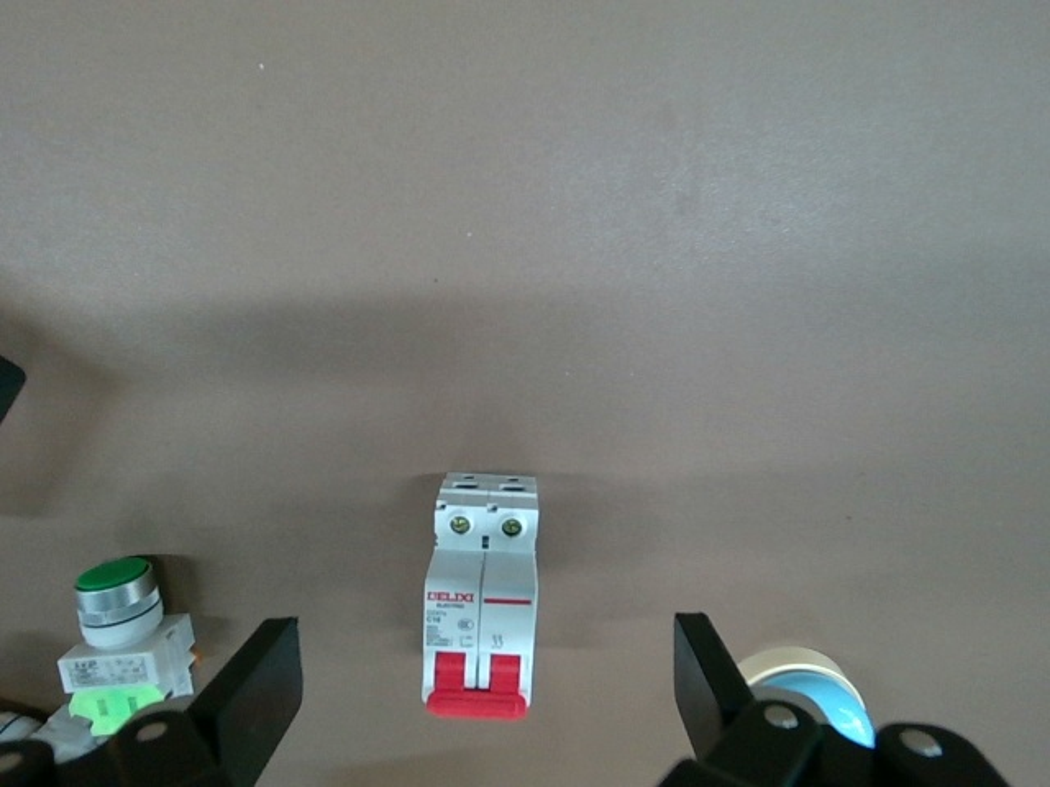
- object length the circuit breaker at (x=481, y=617): 9 centimetres.
- true width of the circuit breaker at (x=481, y=617): 4 centimetres.
- farther of the blue-capped button at (x=803, y=689) and the circuit breaker at (x=481, y=617): The blue-capped button.
